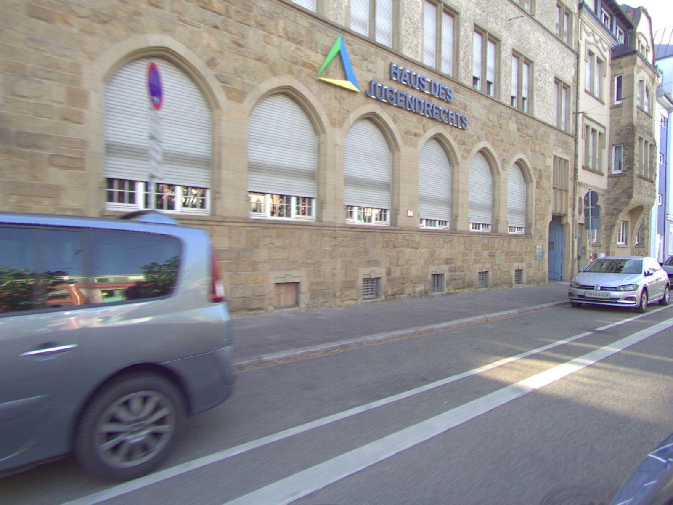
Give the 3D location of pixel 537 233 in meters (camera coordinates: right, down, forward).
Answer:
(8.16, -0.75, 17.16)

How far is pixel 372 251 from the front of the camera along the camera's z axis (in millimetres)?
10810

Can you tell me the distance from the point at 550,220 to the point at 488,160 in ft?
24.2

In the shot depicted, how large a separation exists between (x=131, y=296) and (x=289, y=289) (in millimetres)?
6653

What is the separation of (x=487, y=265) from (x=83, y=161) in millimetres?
12328

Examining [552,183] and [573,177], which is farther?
[573,177]

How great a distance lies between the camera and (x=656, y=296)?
37.6 feet

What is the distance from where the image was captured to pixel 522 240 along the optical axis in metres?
16.2

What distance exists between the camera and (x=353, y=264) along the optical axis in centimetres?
1038

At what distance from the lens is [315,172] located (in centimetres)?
985

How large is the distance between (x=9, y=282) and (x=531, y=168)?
17612mm

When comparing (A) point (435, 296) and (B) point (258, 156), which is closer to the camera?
(B) point (258, 156)

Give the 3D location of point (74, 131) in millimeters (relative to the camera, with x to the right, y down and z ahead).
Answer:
(-4071, -1800, 6367)

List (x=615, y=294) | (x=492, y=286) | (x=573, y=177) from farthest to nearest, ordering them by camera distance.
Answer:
1. (x=573, y=177)
2. (x=492, y=286)
3. (x=615, y=294)

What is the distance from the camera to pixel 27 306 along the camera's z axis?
2.33 meters

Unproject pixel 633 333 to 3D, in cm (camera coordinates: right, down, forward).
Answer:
(545, 143, 781)

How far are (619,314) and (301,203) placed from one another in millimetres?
7962

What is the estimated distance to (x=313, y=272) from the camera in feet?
31.3

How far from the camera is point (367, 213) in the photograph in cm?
1107

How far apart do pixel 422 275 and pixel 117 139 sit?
8499 millimetres

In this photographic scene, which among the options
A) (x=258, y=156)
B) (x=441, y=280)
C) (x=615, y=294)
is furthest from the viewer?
(x=441, y=280)

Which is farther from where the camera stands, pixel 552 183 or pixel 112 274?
pixel 552 183

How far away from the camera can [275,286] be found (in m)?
9.13
